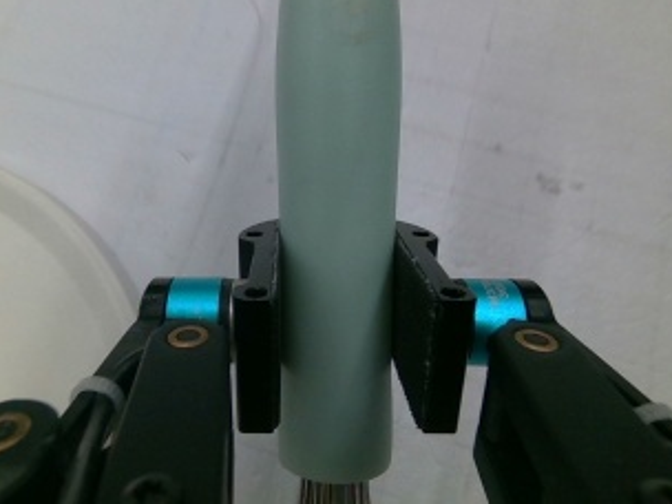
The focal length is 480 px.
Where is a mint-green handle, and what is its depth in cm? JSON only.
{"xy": [341, 32], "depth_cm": 8.1}
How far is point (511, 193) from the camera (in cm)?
15.9
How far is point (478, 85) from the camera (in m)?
0.171
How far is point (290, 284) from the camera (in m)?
0.091
